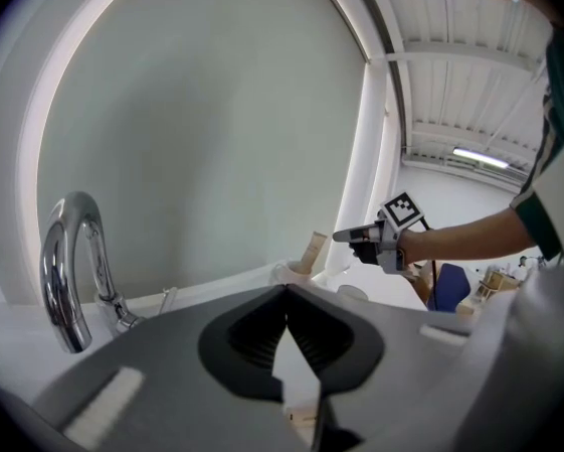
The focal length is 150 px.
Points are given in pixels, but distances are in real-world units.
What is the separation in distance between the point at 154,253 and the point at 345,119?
130.5cm

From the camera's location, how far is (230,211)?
47.9cm

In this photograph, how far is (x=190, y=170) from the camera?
346 millimetres

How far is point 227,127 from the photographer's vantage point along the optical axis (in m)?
0.376

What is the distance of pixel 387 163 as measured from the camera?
1.789m

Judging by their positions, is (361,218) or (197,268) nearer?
(197,268)

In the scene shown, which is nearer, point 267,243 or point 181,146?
point 181,146

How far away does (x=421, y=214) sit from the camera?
0.220 metres

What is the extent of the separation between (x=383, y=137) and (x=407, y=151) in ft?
6.872

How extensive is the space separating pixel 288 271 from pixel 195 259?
0.284m

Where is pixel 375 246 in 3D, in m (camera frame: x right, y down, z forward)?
(0.204, 0.047, 0.301)

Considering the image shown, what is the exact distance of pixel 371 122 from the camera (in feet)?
3.358

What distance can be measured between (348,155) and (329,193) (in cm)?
43.2

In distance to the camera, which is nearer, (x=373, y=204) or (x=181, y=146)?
(x=181, y=146)

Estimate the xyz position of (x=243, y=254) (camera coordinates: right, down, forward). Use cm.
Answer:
(-14.8, 11.1, 57.7)

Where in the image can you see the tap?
(58, 271)

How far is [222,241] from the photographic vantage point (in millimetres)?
488

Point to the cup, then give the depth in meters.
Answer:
(293,276), 0.413 meters

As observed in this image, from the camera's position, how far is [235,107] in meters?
0.368
